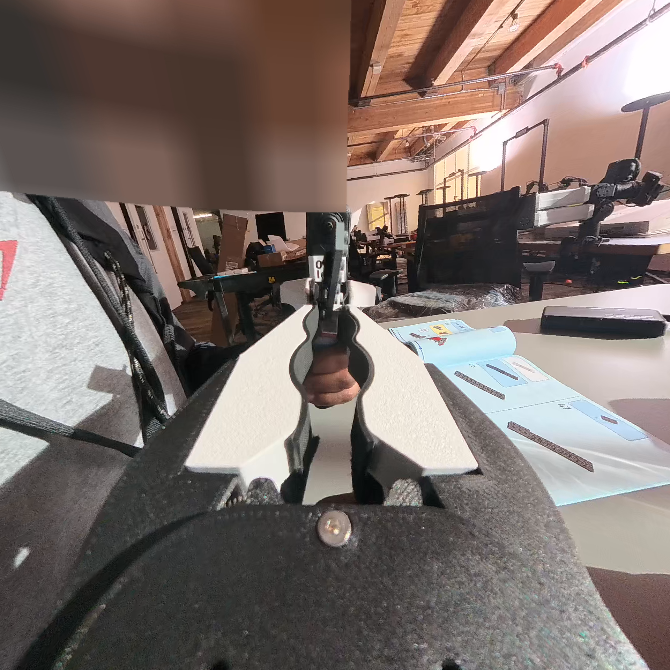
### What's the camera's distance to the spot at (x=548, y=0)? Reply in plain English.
I'd estimate 3.60 m.

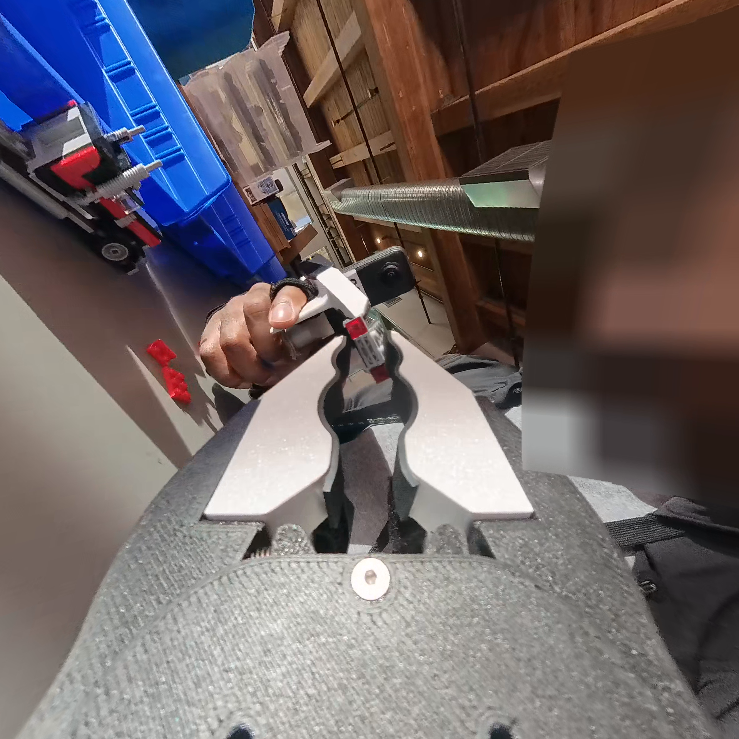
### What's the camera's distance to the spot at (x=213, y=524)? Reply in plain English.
I'd estimate 0.06 m.

